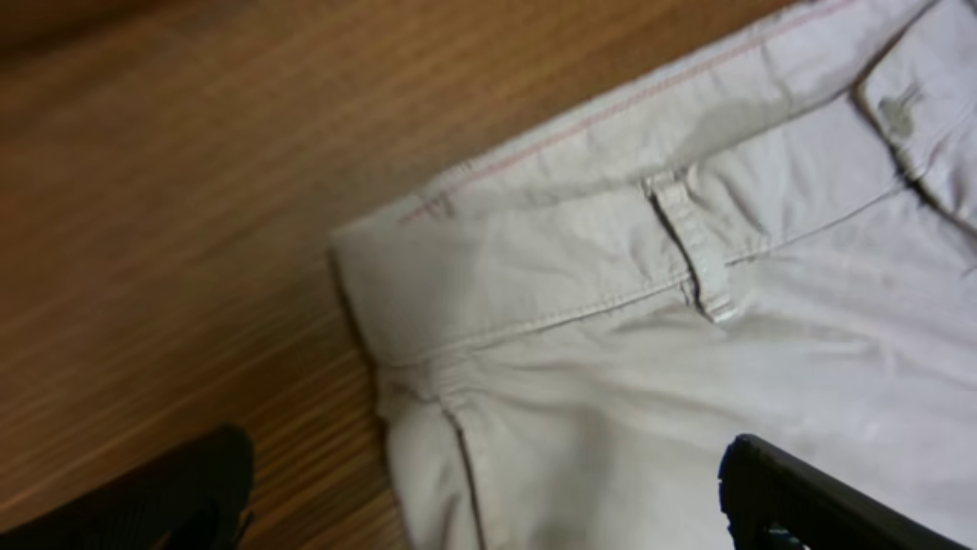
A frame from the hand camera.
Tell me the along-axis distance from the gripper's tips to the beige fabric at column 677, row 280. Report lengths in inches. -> 3.5 in more.
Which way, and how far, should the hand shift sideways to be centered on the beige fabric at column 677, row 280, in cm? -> Best guess: 6.8 cm to the right.
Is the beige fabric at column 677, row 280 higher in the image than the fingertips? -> Yes.
